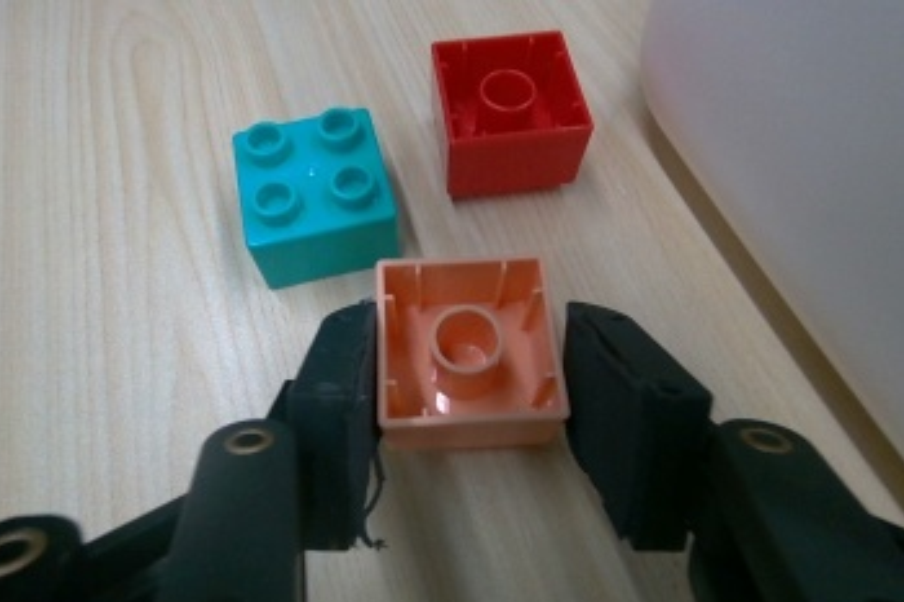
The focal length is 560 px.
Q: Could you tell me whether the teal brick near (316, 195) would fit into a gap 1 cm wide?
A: no
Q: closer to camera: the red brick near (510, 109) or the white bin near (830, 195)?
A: white bin
